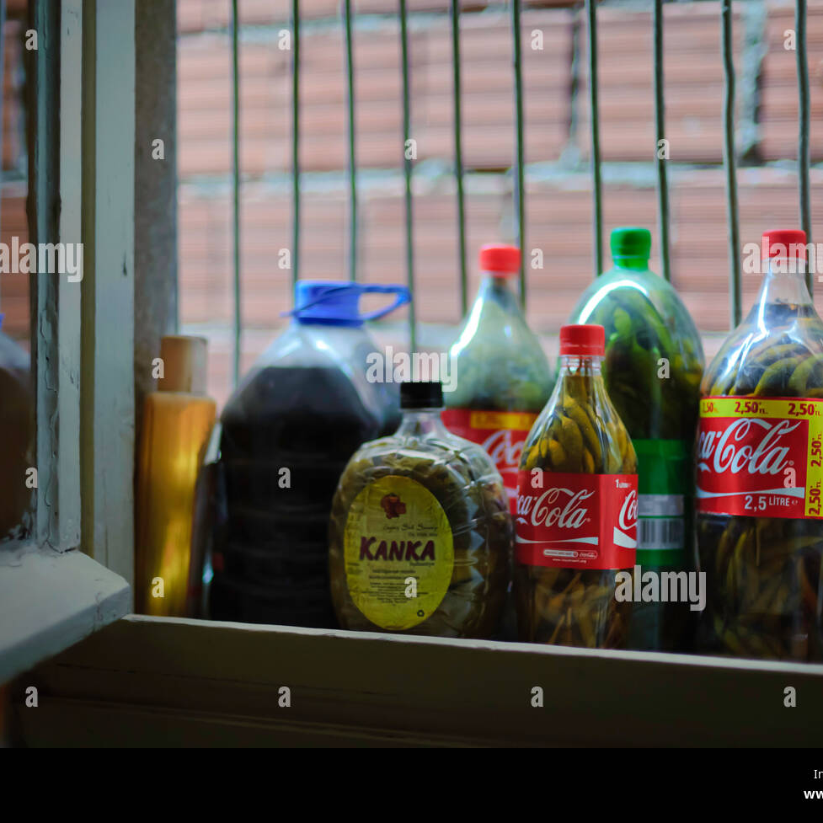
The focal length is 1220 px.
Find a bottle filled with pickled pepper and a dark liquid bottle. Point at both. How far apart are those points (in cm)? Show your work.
Bottle filled with pickled pepper: at (777, 472), depth ≈ 87.3 cm
Dark liquid bottle: at (295, 460), depth ≈ 101.8 cm
Offset in the image plane ≈ 35.9 cm
Depth offset = 101.8 - 87.3 = 14.5 cm
Distance = sqrt(offset in the image plane^2 + depth offset^2) = sqrt(35.9^2 + 14.5^2) = 38.7 cm
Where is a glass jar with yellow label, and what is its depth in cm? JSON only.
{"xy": [421, 531], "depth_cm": 91.0}
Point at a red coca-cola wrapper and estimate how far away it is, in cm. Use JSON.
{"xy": [780, 457], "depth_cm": 87.4}
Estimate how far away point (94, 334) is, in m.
0.93
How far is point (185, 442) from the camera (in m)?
1.02
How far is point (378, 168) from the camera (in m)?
1.38
